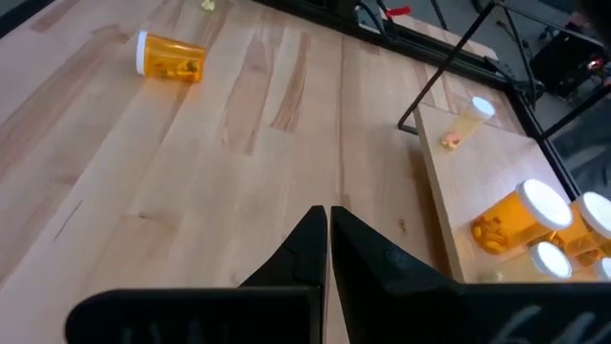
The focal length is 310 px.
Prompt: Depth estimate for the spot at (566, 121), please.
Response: around 409 mm

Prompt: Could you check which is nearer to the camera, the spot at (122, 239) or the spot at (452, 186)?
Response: the spot at (122, 239)

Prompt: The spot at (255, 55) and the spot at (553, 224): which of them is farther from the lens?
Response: the spot at (255, 55)

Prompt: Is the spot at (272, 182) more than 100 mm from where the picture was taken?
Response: yes

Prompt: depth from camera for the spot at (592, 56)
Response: around 2733 mm

